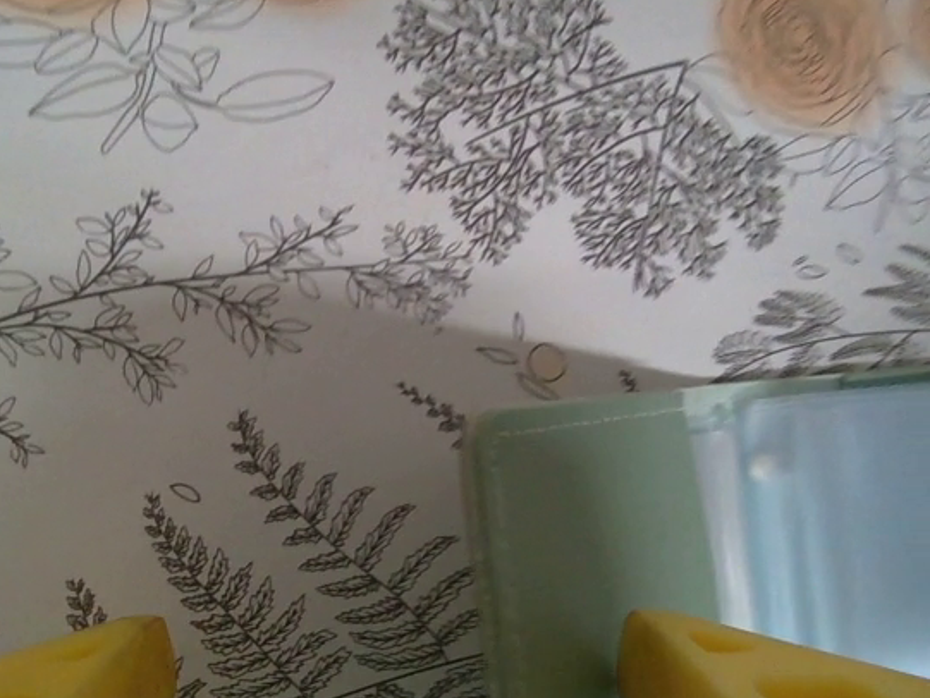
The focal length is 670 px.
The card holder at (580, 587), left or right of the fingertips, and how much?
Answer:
Roughly 2.8 centimeters right.
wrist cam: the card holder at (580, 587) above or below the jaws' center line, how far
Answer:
Jog 0.1 centimeters up.
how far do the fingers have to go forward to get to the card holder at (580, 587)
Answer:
1.0 centimeters or so.
